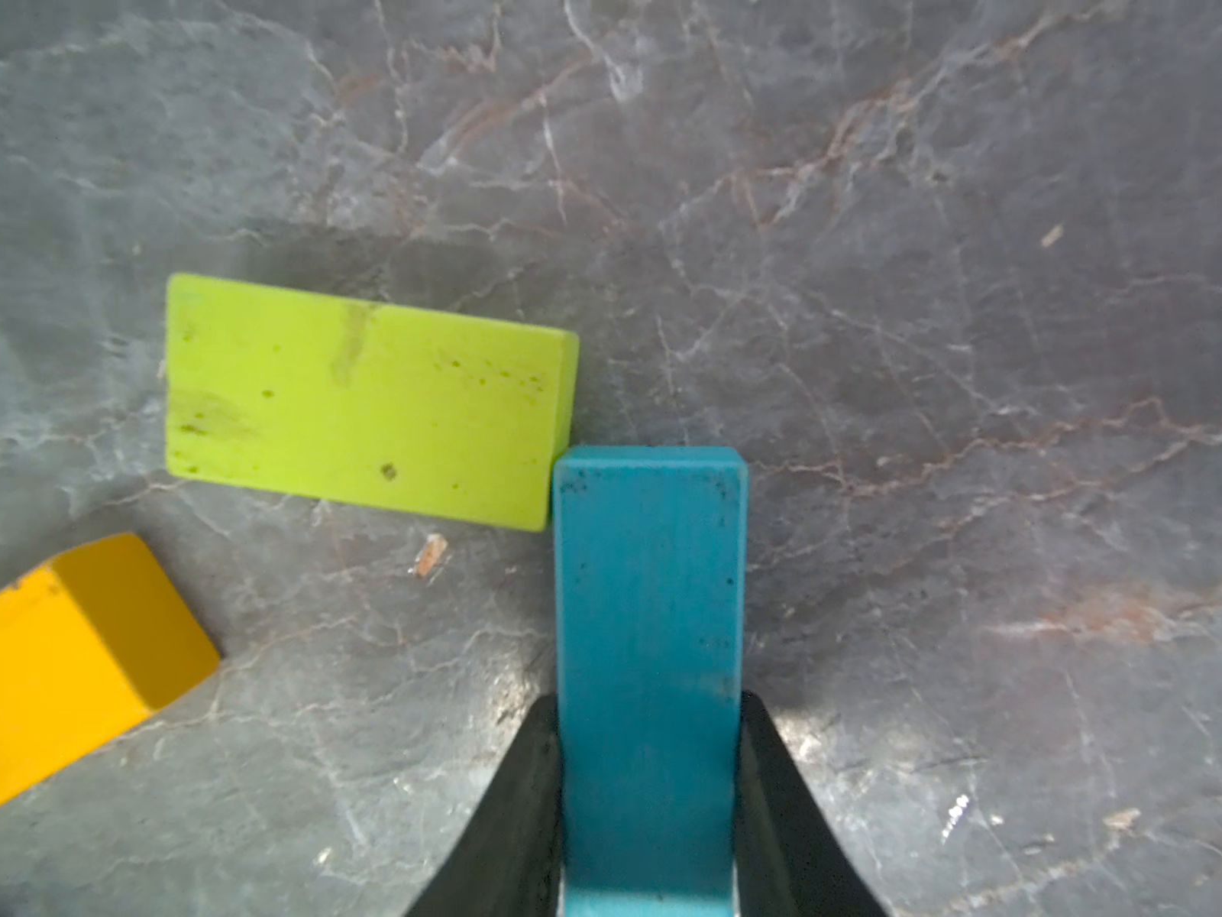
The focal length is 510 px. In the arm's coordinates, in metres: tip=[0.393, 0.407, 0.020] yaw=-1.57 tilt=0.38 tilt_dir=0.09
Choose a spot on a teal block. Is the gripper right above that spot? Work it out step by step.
Teal block: at (649, 635)
Going straight down, the gripper lands at: (654, 737)
Gap right in the image: about 0.000 m
Gap up in the image: about 0.024 m
Image right, in the arm's axes = (cos(yaw), sin(yaw)) = (cos(-1.57), sin(-1.57)) = (0.001, -1.000)
Image up, in the arm's axes = (-sin(yaw), cos(yaw)) = (1.000, 0.001)
Move = gap right * image right + gap up * image up = 0.000 * (0.001, -1.000) + 0.024 * (1.000, 0.001) = (0.024, 0.000) m
Target = tip + move = (0.393, 0.407) + (0.024, 0.000) = (0.417, 0.407) m
Distance to move = sqrt(0.024^2 + 0.000^2) = 0.024 m
Lined up (within 0.02 m)? 0.024 >= 0.02, so no
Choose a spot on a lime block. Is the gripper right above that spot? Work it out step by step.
Lime block: at (363, 402)
Going straight down, the gripper lands at: (654, 737)
Gap right in the image: about -0.045 m
Gap up in the image: about 0.058 m
Image right, in the arm's axes = (cos(yaw), sin(yaw)) = (cos(-1.57), sin(-1.57)) = (0.001, -1.000)
Image up, in the arm's axes = (-sin(yaw), cos(yaw)) = (1.000, 0.001)
Move = gap right * image right + gap up * image up = -0.045 * (0.001, -1.000) + 0.058 * (1.000, 0.001) = (0.058, 0.045) m
Target = tip + move = (0.393, 0.407) + (0.058, 0.045) = (0.451, 0.452) m
Distance to move = sqrt(0.058^2 + 0.045^2) = 0.073 m
Lined up (within 0.02 m)? 0.073 >= 0.02, so no
